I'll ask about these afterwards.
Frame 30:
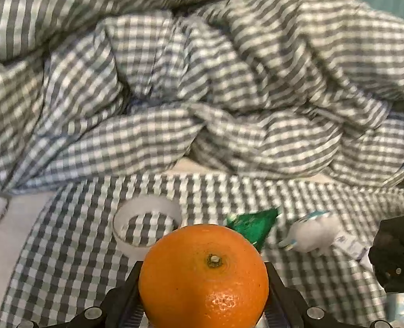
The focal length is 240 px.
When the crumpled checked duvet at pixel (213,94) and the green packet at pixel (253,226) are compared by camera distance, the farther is the crumpled checked duvet.
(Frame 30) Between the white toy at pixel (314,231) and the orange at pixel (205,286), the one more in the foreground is the orange.
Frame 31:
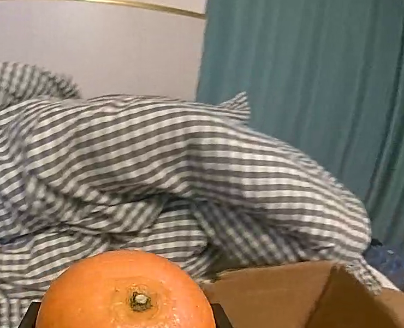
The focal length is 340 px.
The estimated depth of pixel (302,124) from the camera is 1.962 m.
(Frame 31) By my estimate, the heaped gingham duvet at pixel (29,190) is 0.432 m from the camera.
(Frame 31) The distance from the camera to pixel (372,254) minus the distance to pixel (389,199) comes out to -0.464 m.
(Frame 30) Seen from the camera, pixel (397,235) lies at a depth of 0.148 m.
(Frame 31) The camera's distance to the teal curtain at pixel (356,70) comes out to 1.994 m.
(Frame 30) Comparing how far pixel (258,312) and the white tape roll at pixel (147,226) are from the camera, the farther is the white tape roll at pixel (147,226).
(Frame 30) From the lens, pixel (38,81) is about 0.253 m away.
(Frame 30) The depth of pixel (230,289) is 0.074 m.
